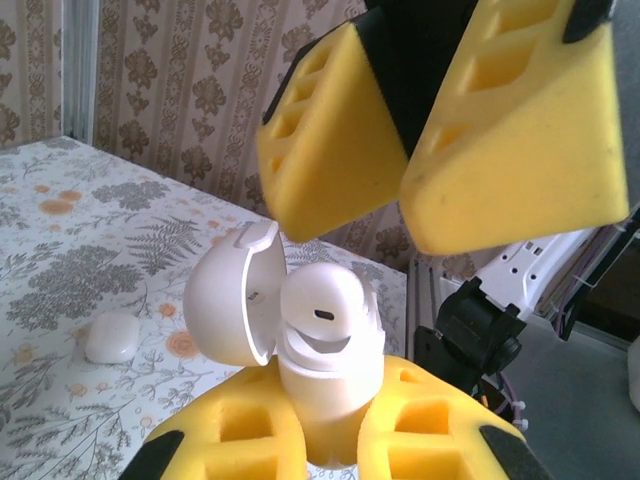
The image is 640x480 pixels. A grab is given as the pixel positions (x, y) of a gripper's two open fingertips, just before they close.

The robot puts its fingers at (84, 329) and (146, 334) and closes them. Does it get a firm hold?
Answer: Yes

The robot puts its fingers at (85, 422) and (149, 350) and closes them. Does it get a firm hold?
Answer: No

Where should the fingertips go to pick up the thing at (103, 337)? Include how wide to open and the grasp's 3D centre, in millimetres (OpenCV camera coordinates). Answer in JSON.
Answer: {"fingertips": [[76, 340], [149, 342]], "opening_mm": 66, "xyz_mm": [-211, 102, 390]}

